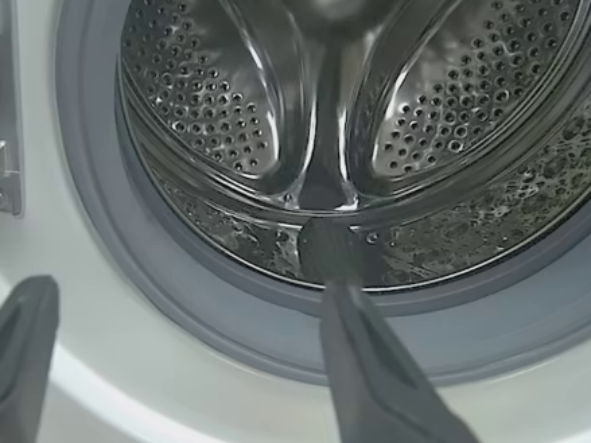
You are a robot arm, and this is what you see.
1. Checking: how far is the spot at pixel <97, 234> from my camera right now (centimetres)? Tell me briefly.
About 35.5cm from the camera.
2. From this vantage point, how far off is the spot at pixel <117, 268> (centimetres)? Answer in a sentence.
Its depth is about 37.1cm.
3. What is the distance between the spot at pixel <237, 31> and the spot at pixel <59, 124>, measured point to point (centimetres)? Tell me briefly.
Around 36.1cm, point to point.
4. Distance of the spot at pixel <237, 31> from the lens (centimetres)? Tell me briefly.
65.1cm, roughly.
5. Measure how far the spot at pixel <552, 314> and the spot at pixel <450, 333> are from each other. [centimetres] Tell me briefly.
Close to 5.7cm.
